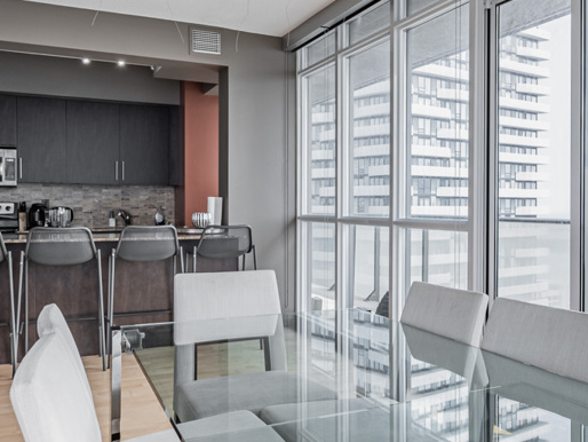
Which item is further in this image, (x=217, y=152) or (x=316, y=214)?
(x=217, y=152)

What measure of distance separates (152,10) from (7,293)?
8.06ft

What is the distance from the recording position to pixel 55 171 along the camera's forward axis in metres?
7.35

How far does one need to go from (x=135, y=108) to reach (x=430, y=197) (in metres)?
4.40

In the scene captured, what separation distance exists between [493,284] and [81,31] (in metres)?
3.96

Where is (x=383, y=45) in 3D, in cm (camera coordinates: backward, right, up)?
(-479, 67, 127)

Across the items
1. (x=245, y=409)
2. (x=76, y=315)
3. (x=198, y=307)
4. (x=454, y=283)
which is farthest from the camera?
(x=76, y=315)

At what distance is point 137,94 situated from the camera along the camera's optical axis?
24.7 ft

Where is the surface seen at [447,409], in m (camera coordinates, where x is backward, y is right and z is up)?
(-1.57, 0.37, -0.45)

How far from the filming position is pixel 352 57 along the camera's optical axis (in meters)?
5.31

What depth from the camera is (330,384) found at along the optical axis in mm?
1921

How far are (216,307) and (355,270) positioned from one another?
2.39m

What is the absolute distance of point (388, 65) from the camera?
4.73 m

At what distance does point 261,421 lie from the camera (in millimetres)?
1583

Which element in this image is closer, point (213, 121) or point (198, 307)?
point (198, 307)

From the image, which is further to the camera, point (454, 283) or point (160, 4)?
point (160, 4)

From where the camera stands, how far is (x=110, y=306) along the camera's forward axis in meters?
5.18

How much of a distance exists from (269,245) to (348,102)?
1.62 m

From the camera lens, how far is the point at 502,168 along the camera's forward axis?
3.53 metres

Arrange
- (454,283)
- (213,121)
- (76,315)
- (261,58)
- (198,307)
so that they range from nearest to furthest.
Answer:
(198,307) < (454,283) < (76,315) < (261,58) < (213,121)

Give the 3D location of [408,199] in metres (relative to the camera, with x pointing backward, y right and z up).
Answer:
(-4.50, 0.80, 0.15)

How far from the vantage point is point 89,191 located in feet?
25.1

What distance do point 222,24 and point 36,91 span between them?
7.66ft
